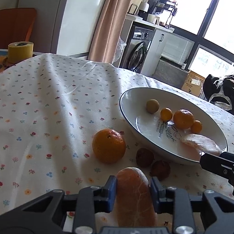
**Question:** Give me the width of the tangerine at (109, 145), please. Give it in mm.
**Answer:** 41 mm wide.

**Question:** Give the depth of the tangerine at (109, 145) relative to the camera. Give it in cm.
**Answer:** Approximately 20.2 cm.

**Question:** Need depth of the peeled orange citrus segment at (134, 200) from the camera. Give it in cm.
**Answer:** 12.2 cm, roughly.

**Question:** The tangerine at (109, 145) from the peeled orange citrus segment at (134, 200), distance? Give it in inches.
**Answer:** 3.7 in or so.

